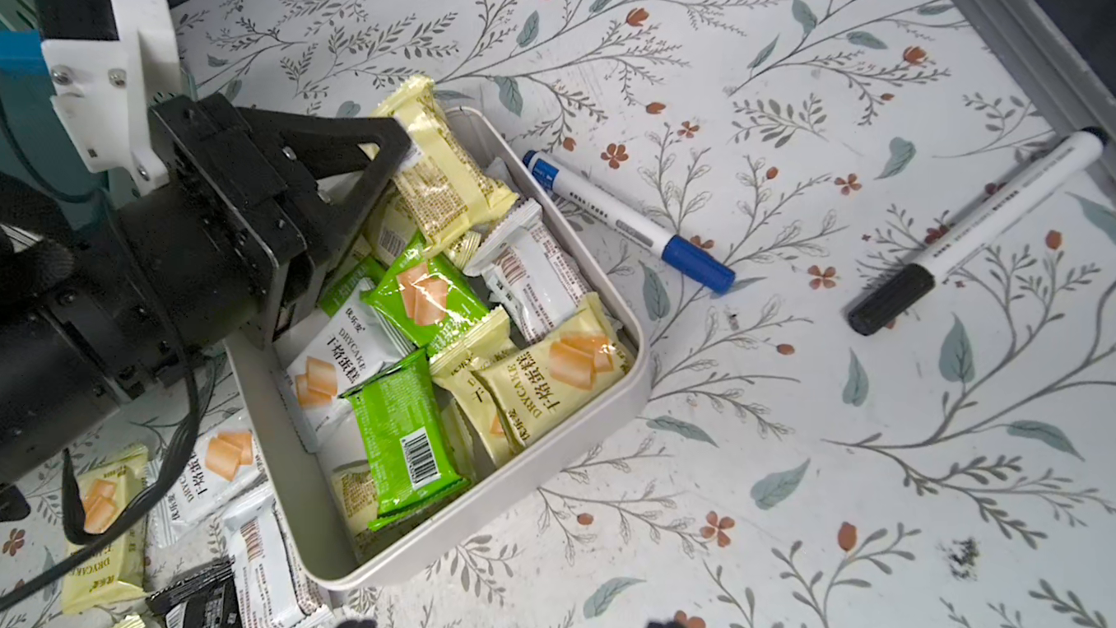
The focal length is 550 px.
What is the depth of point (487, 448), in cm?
28.4
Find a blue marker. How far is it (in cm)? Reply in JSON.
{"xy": [630, 218], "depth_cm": 31.2}
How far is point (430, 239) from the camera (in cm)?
28.2
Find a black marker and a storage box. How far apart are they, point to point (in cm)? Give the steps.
Black marker: pixel (972, 243), depth ≈ 26.3 cm
Storage box: pixel (453, 521), depth ≈ 25.3 cm
Difference across the image ≈ 27.3 cm
Depth difference = 26.3 - 25.3 = 1.0 cm
Straight-line distance = sqrt(difference across the image^2 + depth difference^2) = sqrt(27.3^2 + 1.0^2) = 27.3 cm
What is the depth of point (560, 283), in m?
0.293
